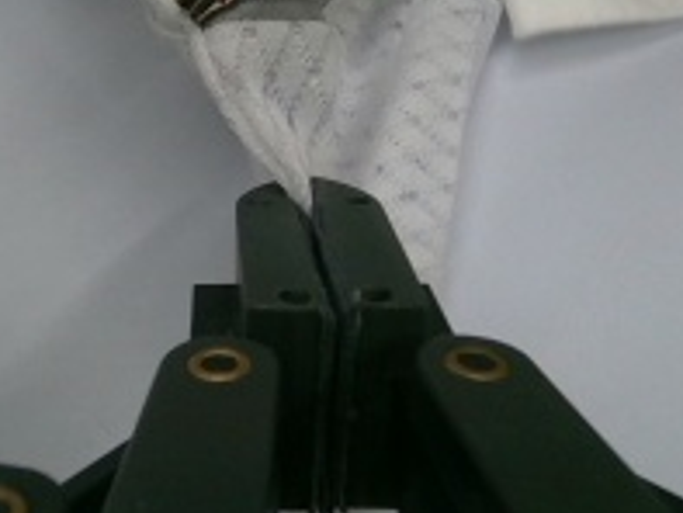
Distance of point (348, 126) from the lens in centimetres? Digits only.

12.9

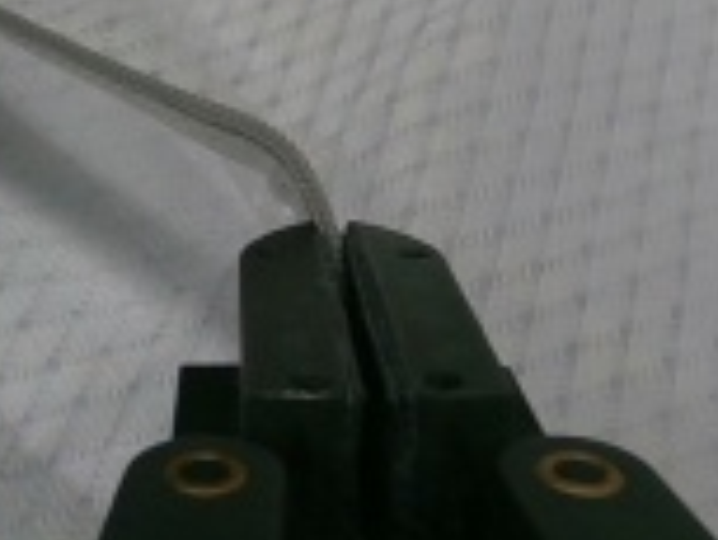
Distance of point (617, 7) from the lens in centimetres? Digits only.

16.1

